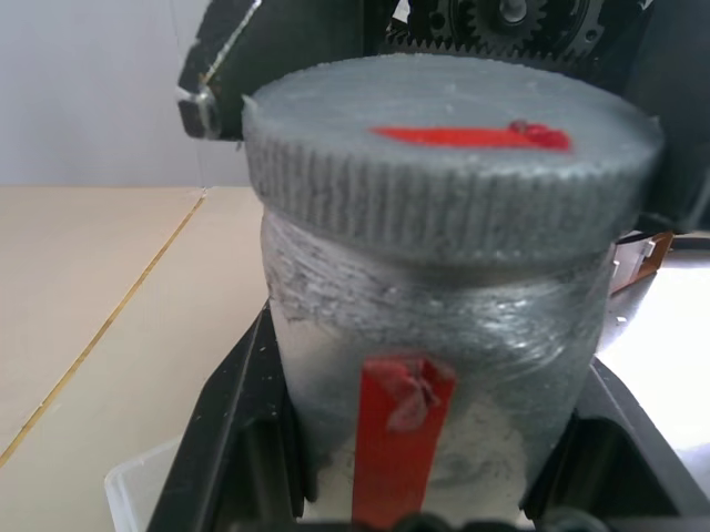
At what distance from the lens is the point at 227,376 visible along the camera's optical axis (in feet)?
0.215

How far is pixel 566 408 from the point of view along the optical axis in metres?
0.060

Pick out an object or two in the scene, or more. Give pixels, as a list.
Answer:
- jar (437, 367)

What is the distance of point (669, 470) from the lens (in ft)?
0.183

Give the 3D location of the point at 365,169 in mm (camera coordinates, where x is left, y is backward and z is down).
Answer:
(-1, -49, -11)

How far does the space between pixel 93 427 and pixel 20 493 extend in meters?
0.047

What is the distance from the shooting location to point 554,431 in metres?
0.061

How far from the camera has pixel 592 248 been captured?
55 mm

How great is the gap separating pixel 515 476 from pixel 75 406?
0.311m

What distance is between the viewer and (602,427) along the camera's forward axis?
2.37 inches

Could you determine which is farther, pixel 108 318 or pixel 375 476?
pixel 108 318

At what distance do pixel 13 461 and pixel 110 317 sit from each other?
13.6 centimetres

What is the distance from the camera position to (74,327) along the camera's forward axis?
35.4cm

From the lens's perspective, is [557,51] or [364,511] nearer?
[364,511]

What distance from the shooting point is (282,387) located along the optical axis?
2.48 inches

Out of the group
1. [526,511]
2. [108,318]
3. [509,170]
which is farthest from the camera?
[108,318]

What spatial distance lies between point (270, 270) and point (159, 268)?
0.415 meters

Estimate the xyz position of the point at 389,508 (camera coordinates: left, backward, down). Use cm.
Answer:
(-0.5, -6.3, 3.5)
